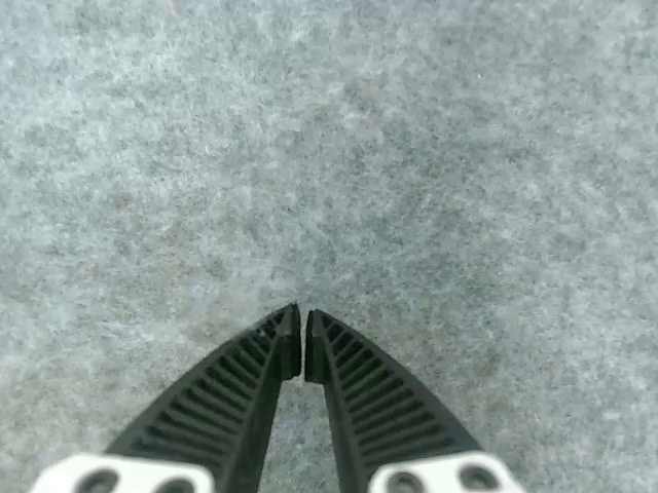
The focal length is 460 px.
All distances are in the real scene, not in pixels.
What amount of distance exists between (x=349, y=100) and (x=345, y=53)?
16 millimetres

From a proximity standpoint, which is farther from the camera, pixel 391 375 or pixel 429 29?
pixel 429 29

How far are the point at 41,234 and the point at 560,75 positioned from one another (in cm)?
17.2

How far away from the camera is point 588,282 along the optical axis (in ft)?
0.471

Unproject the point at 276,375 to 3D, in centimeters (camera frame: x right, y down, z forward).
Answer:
(-1.5, 3.1, 11.3)

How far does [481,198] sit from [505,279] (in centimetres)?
2.6

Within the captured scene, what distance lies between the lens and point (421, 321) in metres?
0.141

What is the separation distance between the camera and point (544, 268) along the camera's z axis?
14.4 centimetres

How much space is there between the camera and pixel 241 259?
0.142 metres

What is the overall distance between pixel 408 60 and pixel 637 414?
5.13 inches

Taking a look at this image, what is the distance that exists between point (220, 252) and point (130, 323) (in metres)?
0.034

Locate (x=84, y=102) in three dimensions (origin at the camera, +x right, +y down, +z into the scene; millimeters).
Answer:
(-80, -46, 148)

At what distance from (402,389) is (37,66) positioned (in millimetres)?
150

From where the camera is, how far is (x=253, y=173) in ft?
0.479

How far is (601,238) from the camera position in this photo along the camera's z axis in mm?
145

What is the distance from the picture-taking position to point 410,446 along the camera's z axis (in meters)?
0.084

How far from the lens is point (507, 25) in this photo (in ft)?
0.505

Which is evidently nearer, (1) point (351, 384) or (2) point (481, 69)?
(1) point (351, 384)

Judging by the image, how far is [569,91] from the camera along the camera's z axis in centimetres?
15.1

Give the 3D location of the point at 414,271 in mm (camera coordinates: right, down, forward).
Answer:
(24, 8, 143)
